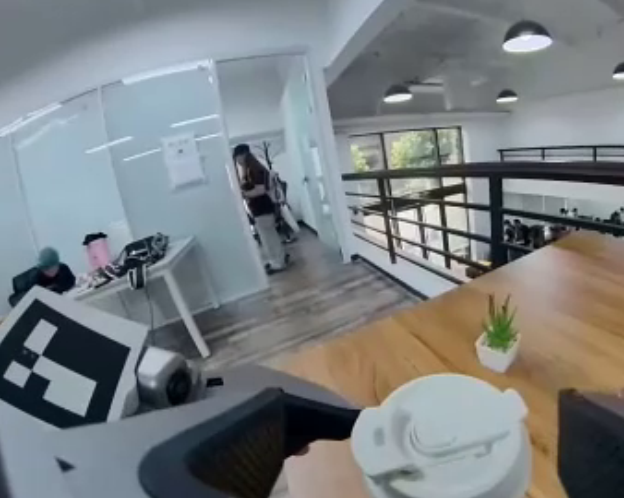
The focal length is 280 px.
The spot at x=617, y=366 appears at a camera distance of 8.3 inches.
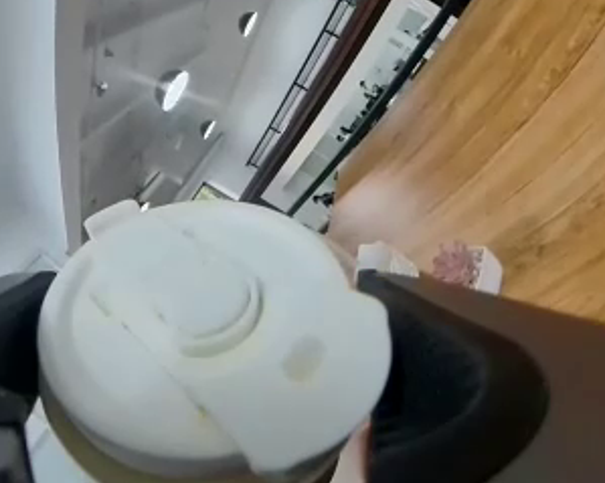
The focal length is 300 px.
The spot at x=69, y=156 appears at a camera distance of 62.4 inches.
